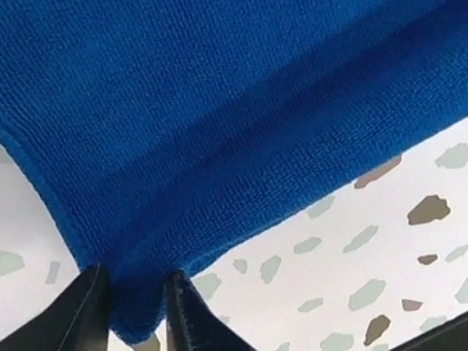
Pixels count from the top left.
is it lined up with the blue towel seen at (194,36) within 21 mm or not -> no
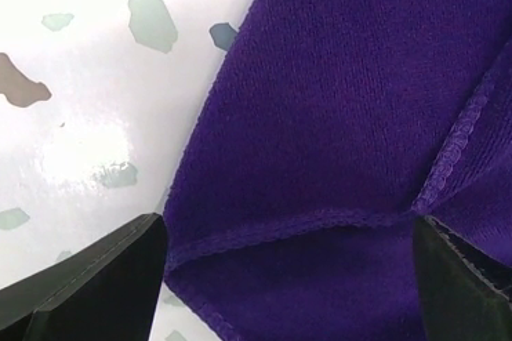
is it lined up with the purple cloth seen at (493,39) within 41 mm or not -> no
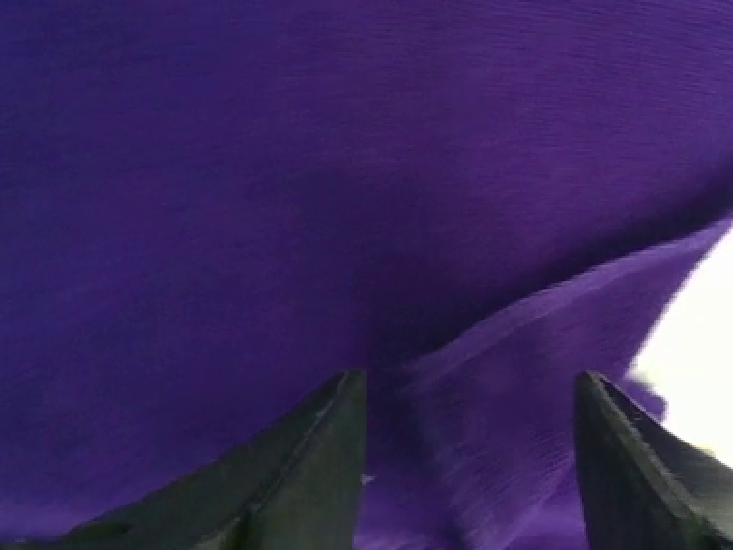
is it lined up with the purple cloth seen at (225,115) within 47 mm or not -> no
